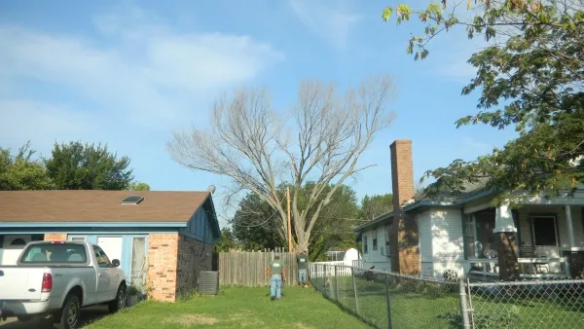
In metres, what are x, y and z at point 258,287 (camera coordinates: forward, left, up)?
(23.61, 1.61, -5.89)

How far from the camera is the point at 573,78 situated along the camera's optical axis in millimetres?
11633

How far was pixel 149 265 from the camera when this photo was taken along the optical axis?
1562 centimetres

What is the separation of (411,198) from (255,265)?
8666 mm

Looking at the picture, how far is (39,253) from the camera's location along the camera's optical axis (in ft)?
36.6

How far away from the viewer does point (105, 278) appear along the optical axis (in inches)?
448

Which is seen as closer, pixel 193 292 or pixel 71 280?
pixel 71 280

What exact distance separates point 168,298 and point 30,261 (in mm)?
5250

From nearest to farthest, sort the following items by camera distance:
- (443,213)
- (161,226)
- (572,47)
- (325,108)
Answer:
(572,47) < (161,226) < (443,213) < (325,108)

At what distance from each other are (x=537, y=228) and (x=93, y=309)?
15.0m

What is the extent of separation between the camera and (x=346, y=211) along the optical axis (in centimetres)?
5478

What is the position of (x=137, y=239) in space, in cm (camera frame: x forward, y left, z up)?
(1616, 505, -247)

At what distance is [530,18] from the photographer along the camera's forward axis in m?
9.30

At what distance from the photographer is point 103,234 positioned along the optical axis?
1623 centimetres

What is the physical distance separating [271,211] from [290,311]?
2934 centimetres

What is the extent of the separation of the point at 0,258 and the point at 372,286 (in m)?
12.6

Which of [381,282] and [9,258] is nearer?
[381,282]

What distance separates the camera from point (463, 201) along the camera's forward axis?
17.4 m

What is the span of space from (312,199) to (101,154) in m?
15.9

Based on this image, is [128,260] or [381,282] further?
[128,260]

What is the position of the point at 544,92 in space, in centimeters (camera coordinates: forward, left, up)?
(1220, -624, 177)

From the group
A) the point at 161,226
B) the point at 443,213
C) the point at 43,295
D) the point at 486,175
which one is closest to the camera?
the point at 43,295

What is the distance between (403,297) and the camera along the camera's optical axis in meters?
10.5
